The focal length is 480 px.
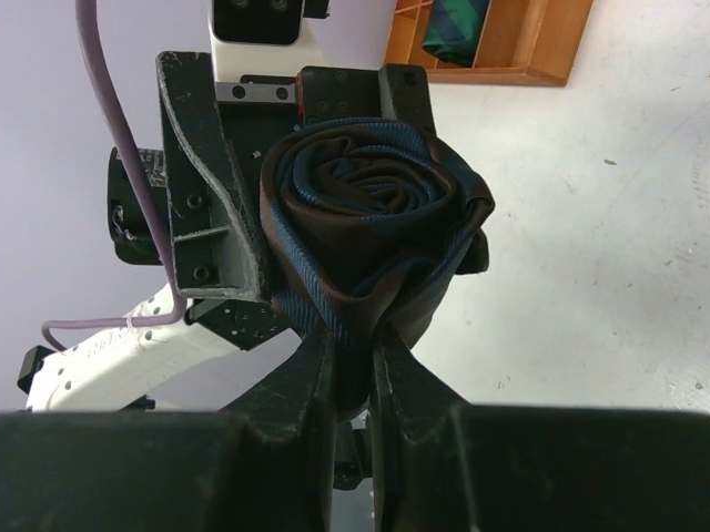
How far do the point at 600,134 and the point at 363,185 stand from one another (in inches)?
13.43

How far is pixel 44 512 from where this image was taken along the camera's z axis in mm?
30

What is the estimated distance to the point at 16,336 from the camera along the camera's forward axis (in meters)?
0.722

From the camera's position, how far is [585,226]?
41.1 centimetres

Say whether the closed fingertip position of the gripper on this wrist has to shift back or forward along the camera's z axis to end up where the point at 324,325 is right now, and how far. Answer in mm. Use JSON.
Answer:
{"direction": "back", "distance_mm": 24}

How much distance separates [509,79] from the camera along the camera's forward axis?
480 millimetres

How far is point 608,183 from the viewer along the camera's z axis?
39.3 centimetres

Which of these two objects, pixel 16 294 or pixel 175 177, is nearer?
pixel 175 177

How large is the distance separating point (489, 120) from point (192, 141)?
17.72 inches

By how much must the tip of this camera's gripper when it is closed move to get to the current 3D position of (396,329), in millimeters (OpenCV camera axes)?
(11, -1, -18)

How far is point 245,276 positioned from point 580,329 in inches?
13.50

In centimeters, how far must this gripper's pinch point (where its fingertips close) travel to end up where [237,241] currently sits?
4.7

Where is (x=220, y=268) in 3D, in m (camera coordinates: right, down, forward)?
(-0.050, 0.001, 0.180)

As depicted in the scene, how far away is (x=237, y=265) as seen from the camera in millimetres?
161

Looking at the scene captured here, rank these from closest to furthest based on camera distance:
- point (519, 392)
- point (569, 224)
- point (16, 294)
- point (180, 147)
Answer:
point (180, 147) < point (569, 224) < point (519, 392) < point (16, 294)

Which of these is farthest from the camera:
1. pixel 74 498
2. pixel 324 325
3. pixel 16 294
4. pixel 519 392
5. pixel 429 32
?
pixel 16 294

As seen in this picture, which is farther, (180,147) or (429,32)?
(429,32)

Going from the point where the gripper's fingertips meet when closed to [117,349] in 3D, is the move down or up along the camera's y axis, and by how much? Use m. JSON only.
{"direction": "down", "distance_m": 0.045}

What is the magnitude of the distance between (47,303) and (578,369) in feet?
2.367

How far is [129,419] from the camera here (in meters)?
0.034

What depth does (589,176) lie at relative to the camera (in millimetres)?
411

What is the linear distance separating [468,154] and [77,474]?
593 mm

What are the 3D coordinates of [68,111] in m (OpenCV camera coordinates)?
(-0.379, -0.205, 0.639)

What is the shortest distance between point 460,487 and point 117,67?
2.418 ft

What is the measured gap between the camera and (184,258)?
185 millimetres

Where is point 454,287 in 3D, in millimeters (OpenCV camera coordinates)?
(121, 26, 583)
